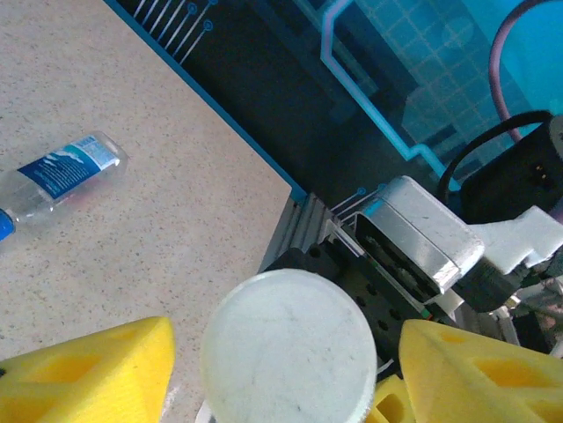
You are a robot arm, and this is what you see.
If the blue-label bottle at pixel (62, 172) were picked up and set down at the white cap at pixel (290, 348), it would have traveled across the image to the right.
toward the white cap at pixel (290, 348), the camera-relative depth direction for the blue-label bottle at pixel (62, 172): closer
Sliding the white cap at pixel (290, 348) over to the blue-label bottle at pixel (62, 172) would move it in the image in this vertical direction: up.
